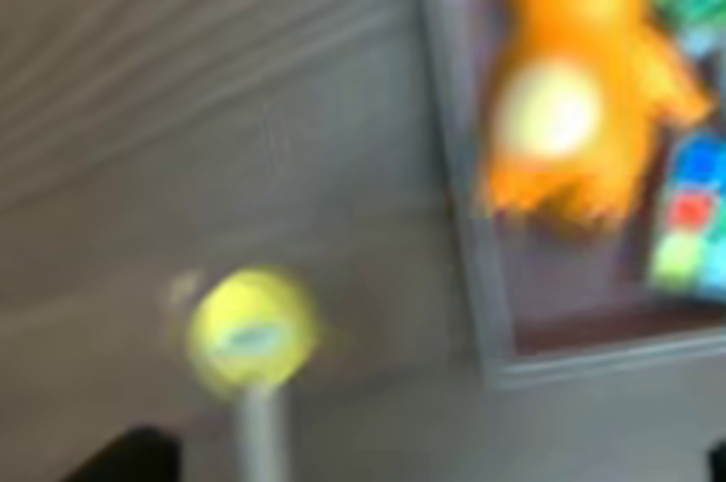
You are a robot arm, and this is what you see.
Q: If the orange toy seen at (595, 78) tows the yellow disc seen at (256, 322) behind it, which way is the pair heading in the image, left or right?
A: right
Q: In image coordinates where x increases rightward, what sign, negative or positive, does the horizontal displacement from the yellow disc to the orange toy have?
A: positive
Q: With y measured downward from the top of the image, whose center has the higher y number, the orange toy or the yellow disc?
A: the yellow disc
